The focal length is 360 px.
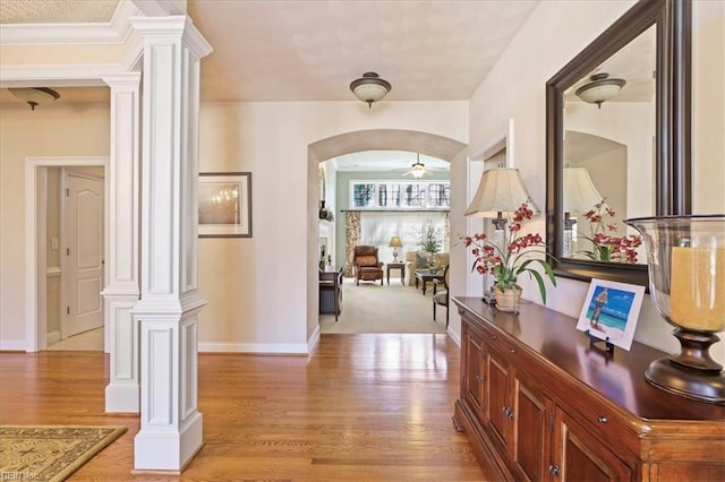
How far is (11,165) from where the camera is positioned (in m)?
4.11

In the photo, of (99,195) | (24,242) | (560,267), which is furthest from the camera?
(99,195)

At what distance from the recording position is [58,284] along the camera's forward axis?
4469 mm

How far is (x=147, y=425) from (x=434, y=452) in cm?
162

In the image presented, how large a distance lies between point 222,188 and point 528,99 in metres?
3.14

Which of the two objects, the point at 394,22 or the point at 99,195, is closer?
the point at 394,22

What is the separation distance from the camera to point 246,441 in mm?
2271

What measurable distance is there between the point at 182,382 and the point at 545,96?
2681 mm

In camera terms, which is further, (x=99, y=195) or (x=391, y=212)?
(x=391, y=212)

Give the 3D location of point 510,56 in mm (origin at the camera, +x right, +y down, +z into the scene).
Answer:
(1125, -1410, 2768)

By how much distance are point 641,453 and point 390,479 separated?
146 centimetres

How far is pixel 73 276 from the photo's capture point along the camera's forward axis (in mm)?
4625

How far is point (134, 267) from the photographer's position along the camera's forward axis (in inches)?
108

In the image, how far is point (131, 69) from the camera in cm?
262

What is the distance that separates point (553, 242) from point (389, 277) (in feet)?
26.3

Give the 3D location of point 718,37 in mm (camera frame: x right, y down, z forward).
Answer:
(1093, -624, 1115)

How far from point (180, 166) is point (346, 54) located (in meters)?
1.72

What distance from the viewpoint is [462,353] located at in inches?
92.7

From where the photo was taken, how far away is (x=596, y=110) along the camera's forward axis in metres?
1.72

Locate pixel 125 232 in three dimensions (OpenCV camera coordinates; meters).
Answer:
(-1.76, -0.06, 2.69)

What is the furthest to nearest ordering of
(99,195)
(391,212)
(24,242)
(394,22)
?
(391,212) > (99,195) > (24,242) > (394,22)

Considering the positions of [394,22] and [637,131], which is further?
[394,22]

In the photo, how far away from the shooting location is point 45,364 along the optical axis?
3.63 meters
